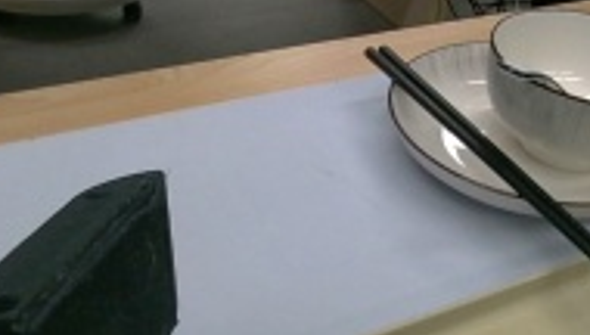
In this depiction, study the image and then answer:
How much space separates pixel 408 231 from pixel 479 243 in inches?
1.48

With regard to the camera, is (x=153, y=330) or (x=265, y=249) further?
(x=265, y=249)

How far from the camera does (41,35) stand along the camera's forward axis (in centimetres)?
181.8

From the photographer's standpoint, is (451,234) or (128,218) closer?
(128,218)

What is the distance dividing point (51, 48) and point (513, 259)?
1.633 m

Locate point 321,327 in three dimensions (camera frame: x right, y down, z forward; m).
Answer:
(0.012, 0.071, 0.298)

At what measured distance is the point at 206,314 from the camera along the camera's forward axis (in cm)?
30.5

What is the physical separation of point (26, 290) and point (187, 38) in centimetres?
179.0

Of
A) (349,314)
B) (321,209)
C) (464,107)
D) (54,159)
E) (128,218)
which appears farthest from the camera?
(464,107)

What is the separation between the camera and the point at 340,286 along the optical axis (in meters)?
0.317

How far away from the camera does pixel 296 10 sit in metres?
1.971

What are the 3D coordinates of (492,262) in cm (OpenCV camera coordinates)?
(10.0, 4.8, 33.1)

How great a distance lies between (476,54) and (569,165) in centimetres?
12.4

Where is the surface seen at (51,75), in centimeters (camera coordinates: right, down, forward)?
(-57.1, -21.7, 165.4)

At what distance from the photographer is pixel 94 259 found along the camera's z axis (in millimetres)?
76

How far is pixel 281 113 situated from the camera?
44.2 cm

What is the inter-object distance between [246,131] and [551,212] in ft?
0.641

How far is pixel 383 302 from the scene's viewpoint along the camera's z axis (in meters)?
0.310

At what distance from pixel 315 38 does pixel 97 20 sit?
593 millimetres

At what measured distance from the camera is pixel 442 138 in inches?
15.91

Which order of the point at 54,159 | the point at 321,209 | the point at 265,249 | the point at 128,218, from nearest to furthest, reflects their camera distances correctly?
1. the point at 128,218
2. the point at 265,249
3. the point at 321,209
4. the point at 54,159

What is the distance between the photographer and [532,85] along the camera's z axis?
1.088ft

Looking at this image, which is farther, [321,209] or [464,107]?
[464,107]
